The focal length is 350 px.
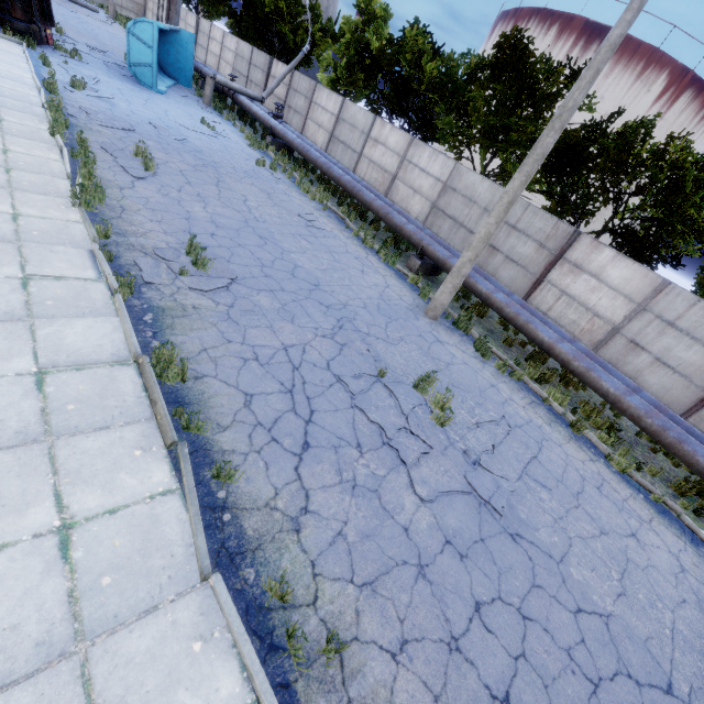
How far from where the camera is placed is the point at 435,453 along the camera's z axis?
5.96 m

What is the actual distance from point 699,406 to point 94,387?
1425cm

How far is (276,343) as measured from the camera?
255 inches

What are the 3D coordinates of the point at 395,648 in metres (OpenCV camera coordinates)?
(0.44, 2.99, 3.54)

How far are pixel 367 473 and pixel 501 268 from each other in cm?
1139

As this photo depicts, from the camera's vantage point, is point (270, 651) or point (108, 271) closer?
point (270, 651)

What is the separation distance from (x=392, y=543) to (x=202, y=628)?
2.25 metres

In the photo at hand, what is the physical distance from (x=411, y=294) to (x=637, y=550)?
26.5ft

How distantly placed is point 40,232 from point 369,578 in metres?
7.55

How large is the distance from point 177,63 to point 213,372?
26.0 metres

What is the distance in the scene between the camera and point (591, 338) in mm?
11781

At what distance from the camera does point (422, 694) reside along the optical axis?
132 inches

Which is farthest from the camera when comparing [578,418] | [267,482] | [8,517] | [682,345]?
[682,345]

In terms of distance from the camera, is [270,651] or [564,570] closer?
[270,651]

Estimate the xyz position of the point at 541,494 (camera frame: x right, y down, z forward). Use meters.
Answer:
(3.44, 2.58, 6.38)

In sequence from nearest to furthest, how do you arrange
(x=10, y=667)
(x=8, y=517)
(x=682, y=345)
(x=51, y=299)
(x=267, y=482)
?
(x=10, y=667) < (x=8, y=517) < (x=267, y=482) < (x=51, y=299) < (x=682, y=345)

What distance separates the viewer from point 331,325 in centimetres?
782

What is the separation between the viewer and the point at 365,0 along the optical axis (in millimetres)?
23922

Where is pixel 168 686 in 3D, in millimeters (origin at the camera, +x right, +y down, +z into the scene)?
(-1409, 2576, 2707)

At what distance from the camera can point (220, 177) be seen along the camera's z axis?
1223cm

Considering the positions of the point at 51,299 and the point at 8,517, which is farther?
the point at 51,299

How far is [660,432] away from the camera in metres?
8.35

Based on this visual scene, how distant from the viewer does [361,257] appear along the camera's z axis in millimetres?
12016
